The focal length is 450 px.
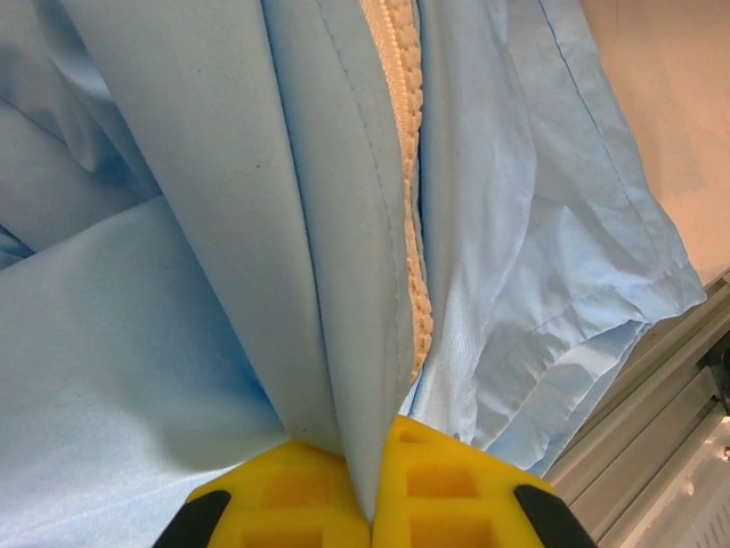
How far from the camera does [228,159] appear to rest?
0.228ft

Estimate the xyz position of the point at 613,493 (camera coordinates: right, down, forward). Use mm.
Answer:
(149, 133, 267)

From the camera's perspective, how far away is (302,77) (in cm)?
7.0

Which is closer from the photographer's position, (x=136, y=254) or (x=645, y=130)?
(x=136, y=254)

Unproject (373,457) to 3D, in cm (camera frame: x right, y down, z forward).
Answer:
(0.1, 2.9, 7.1)

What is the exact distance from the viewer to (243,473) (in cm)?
6.9

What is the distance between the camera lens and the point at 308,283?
0.236 ft

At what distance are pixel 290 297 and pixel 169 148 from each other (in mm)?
30

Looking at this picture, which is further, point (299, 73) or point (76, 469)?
point (76, 469)

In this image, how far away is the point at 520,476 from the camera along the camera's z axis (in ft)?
0.219

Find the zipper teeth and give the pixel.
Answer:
(406, 171)

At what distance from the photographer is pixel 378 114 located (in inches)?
3.00

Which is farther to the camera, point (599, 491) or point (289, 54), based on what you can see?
point (599, 491)

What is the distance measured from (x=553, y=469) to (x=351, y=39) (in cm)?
24.9

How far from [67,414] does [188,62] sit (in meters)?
0.075

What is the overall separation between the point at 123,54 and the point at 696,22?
0.561 meters

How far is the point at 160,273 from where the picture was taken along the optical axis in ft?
0.323

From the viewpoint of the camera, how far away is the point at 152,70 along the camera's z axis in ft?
0.224
